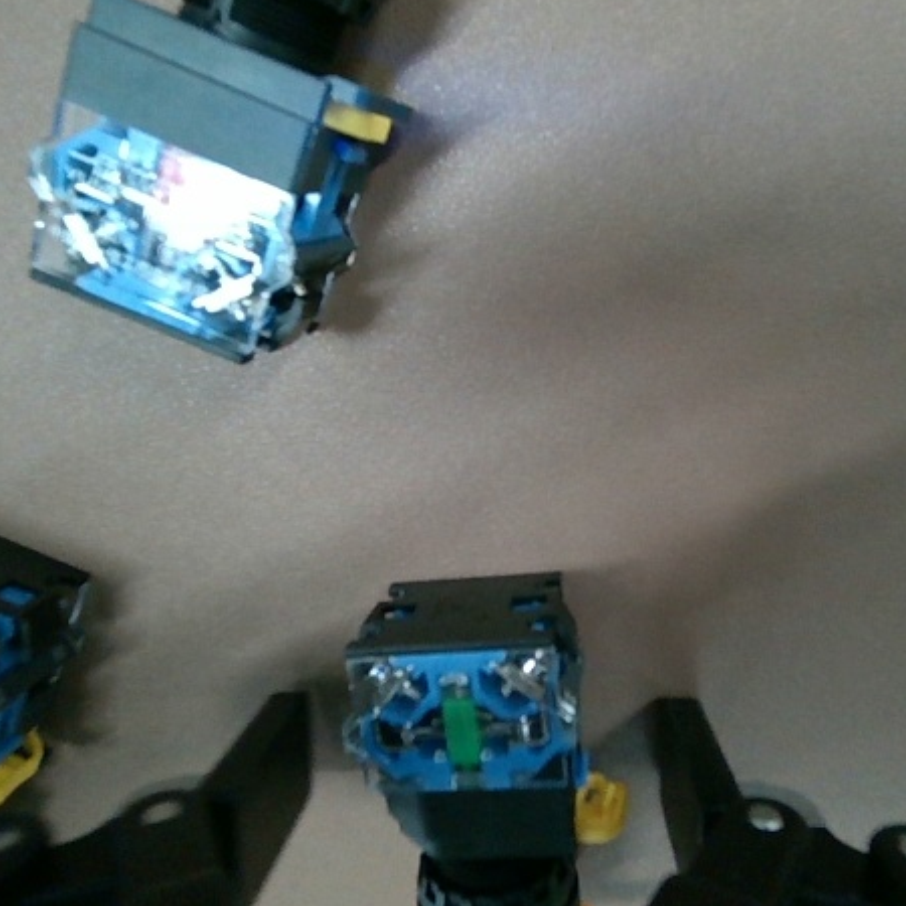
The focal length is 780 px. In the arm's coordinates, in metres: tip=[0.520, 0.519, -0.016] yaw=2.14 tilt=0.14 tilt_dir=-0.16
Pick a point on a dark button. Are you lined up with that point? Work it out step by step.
Dark button: pixel (466, 711)
Going straight down, the gripper lands at: (489, 727)
Gap right in the image ≈ 0.003 m
Gap up in the image ≈ 0.029 m
Image right, in the arm's axes = (cos(yaw), sin(yaw)) = (cos(2.14), sin(2.14)) = (-0.539, 0.842)
Image up, in the arm's axes = (-sin(yaw), cos(yaw)) = (-0.842, -0.539)
Move = gap right · image right + gap up · image up = 0.003 · (-0.539, 0.842) + 0.029 · (-0.842, -0.539) = (-0.026, -0.013) m
Target = tip + move = (0.520, 0.519) + (-0.026, -0.013) = (0.494, 0.506) m
Length of the move = √((-0.026)² + (-0.013)²) = 0.029 m
Lined up (within 0.02 m)? 0.029 ≥ 0.02, so no
